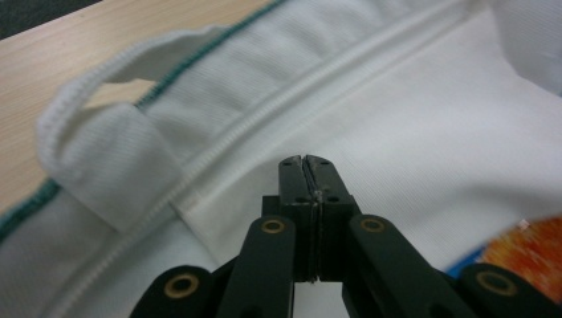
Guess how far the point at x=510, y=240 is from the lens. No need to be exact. 129 millimetres.
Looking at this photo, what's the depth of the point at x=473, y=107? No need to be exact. 169 millimetres.
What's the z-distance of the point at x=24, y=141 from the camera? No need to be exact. 200 millimetres.
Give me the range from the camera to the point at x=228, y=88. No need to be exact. 155 millimetres.
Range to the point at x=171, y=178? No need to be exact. 147 millimetres.
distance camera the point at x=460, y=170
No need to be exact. 148 millimetres.
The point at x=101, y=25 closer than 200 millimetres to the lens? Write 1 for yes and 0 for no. 0
